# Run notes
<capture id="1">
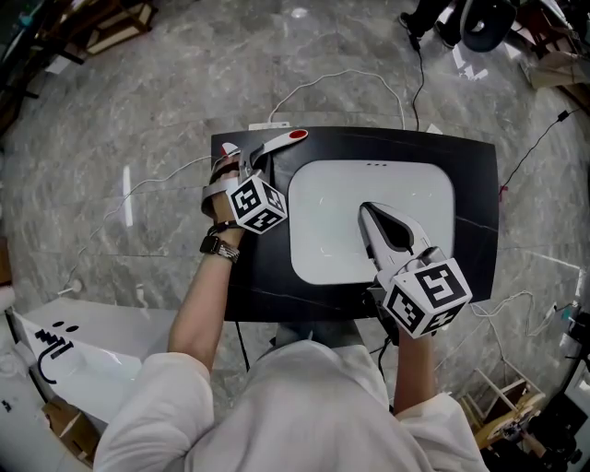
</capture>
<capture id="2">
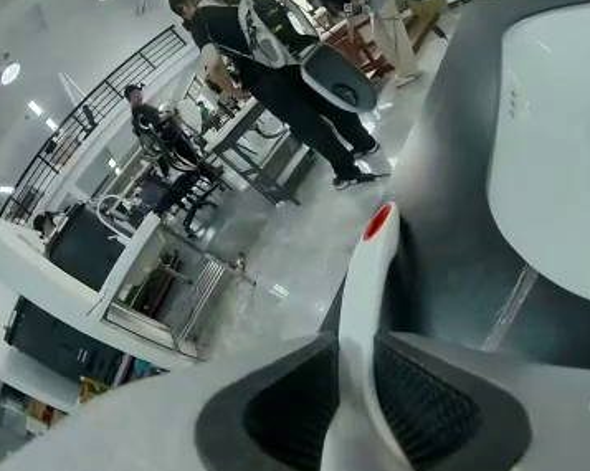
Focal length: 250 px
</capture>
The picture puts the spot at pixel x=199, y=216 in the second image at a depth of 2.82 meters.
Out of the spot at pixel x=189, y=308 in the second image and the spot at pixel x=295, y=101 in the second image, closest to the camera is the spot at pixel x=295, y=101 in the second image.
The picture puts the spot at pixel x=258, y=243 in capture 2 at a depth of 2.09 meters.
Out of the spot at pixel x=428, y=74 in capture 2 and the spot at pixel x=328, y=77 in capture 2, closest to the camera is the spot at pixel x=328, y=77 in capture 2.
